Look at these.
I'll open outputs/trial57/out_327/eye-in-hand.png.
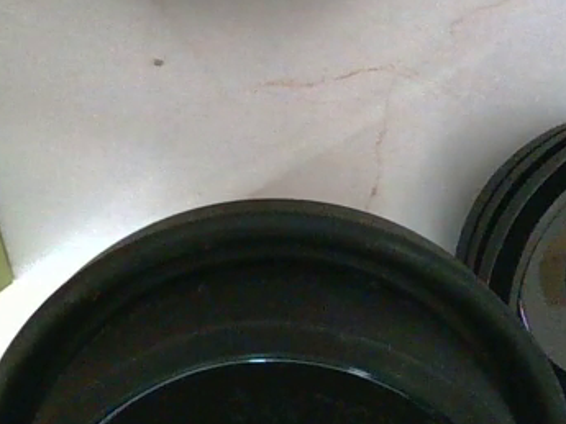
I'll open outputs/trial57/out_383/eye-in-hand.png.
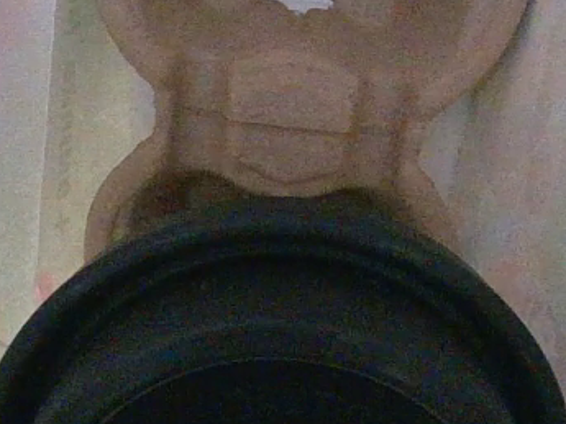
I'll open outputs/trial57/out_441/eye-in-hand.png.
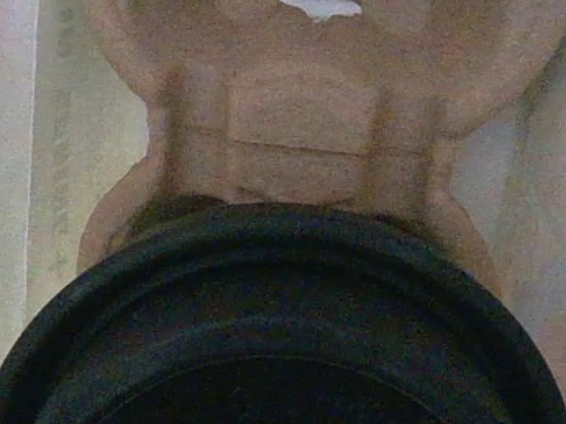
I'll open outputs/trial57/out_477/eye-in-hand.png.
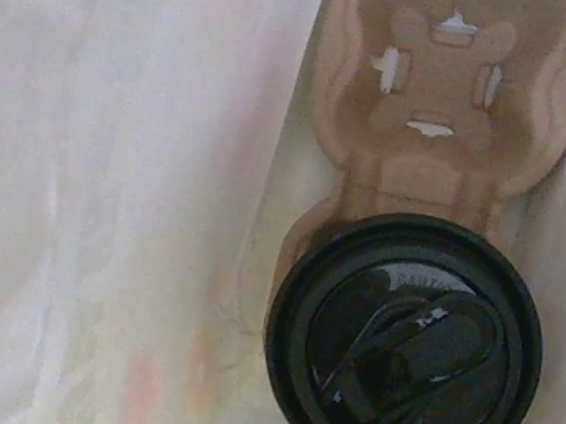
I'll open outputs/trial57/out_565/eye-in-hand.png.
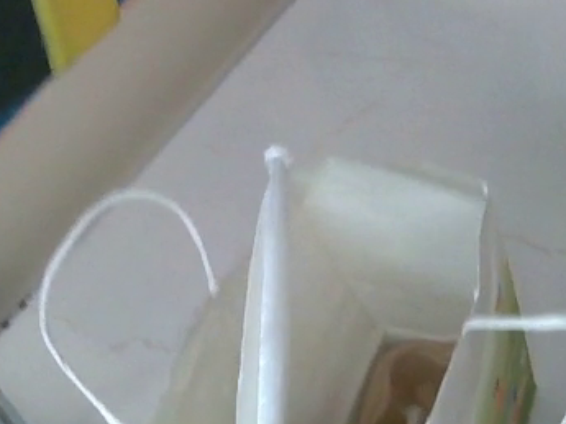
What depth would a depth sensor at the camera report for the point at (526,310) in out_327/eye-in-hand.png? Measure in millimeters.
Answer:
Close to 170 mm.
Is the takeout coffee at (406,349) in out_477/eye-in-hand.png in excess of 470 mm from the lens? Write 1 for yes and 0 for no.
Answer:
0
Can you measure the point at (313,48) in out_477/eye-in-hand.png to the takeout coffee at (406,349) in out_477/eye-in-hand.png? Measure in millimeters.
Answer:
Roughly 161 mm.
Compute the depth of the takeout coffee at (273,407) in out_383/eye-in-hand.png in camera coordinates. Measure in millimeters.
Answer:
Roughly 73 mm from the viewpoint.
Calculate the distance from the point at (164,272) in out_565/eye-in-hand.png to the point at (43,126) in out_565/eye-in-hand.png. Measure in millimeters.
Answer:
The distance is about 221 mm.
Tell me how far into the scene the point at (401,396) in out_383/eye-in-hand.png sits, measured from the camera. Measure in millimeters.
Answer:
The point at (401,396) in out_383/eye-in-hand.png sits about 73 mm away.
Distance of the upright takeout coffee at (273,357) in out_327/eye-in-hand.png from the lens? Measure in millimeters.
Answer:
Maybe 69 mm.
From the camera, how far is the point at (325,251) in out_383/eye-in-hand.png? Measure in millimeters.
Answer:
I'd estimate 84 mm.
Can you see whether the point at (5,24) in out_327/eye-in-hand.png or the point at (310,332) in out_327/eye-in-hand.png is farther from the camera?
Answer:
The point at (5,24) in out_327/eye-in-hand.png is further away.
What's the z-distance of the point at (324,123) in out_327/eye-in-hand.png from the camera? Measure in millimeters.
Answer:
189 mm, roughly.
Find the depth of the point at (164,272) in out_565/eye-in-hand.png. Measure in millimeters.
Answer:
It's 670 mm away.
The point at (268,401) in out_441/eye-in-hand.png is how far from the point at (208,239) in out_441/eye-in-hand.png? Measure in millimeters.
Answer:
Estimated: 22 mm.
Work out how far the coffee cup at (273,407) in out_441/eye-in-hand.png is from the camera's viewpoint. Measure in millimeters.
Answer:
Close to 74 mm.
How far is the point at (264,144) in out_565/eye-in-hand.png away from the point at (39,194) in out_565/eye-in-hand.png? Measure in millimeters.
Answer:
Around 274 mm.
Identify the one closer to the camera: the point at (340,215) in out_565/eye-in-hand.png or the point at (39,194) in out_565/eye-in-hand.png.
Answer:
The point at (340,215) in out_565/eye-in-hand.png.
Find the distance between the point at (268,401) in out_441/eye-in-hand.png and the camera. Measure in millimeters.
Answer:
About 74 mm from the camera.
